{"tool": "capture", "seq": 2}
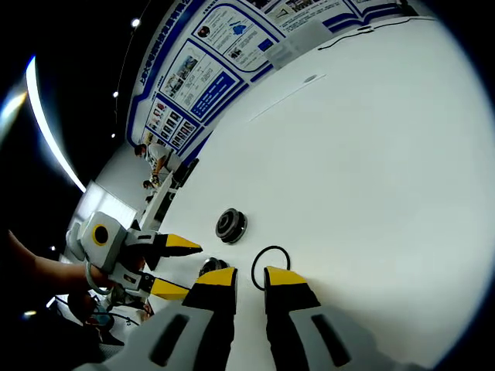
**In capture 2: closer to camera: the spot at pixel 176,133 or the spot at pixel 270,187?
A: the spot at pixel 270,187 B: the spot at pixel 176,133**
A: the spot at pixel 270,187

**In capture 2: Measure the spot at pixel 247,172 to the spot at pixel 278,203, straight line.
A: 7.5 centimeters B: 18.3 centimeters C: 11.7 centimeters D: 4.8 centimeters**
C: 11.7 centimeters

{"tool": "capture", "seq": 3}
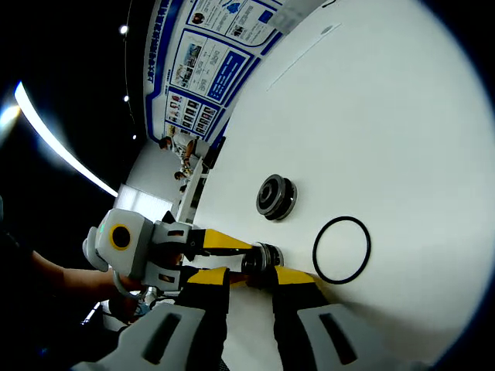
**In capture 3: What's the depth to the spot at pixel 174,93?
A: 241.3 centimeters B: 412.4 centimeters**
A: 241.3 centimeters

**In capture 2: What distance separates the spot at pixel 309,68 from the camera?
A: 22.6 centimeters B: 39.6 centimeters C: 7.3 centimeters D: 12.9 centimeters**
B: 39.6 centimeters

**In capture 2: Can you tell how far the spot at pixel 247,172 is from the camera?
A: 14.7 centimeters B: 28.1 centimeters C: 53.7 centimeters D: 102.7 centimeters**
B: 28.1 centimeters

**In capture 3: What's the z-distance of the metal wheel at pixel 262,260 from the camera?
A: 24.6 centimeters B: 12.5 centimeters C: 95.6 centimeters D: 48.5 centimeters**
B: 12.5 centimeters

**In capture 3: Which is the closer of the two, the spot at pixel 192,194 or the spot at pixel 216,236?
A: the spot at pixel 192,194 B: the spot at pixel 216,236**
B: the spot at pixel 216,236

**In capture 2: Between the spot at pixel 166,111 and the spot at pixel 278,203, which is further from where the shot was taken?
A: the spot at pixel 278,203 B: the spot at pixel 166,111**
B: the spot at pixel 166,111

